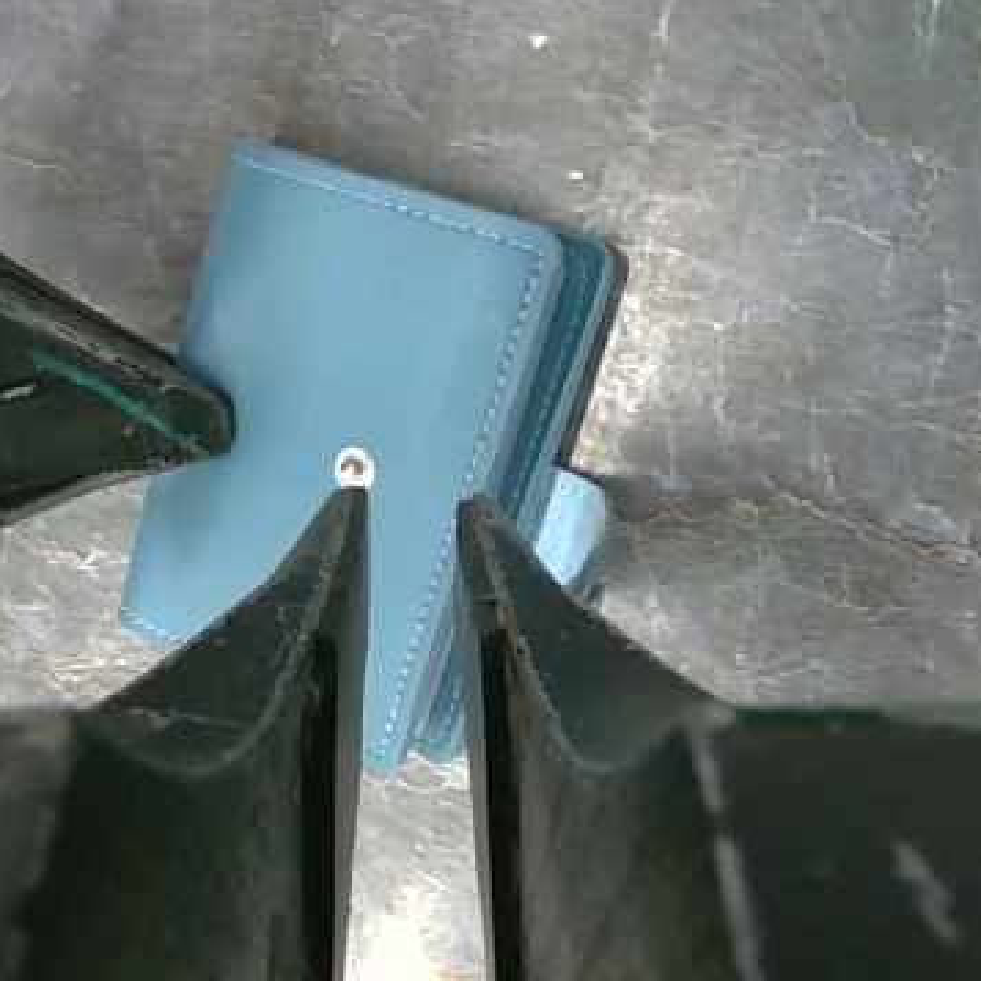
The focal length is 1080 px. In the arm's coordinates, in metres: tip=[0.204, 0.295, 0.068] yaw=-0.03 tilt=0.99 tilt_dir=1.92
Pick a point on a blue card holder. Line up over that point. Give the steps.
Blue card holder: at (369, 317)
Spot straight below the gripper: (543, 489)
Gap right in the picture ≈ -0.029 m
Gap up in the picture ≈ 0.031 m
Picture right, in the arm's axes = (cos(yaw), sin(yaw)) = (cos(-0.03), sin(-0.03)) = (1.000, -0.030)
Picture up, in the arm's axes = (-sin(yaw), cos(yaw)) = (0.030, 1.000)
Move = gap right × picture right + gap up × picture up = -0.029 × (1.000, -0.030) + 0.031 × (0.030, 1.000) = (-0.028, 0.032) m
New position = tip + move = (0.204, 0.295) + (-0.028, 0.032) = (0.176, 0.327) m
Distance to move = √((-0.028)² + 0.032²) = 0.043 m
Lined up already (within 0.02 m)? 0.043 ≥ 0.02, so no
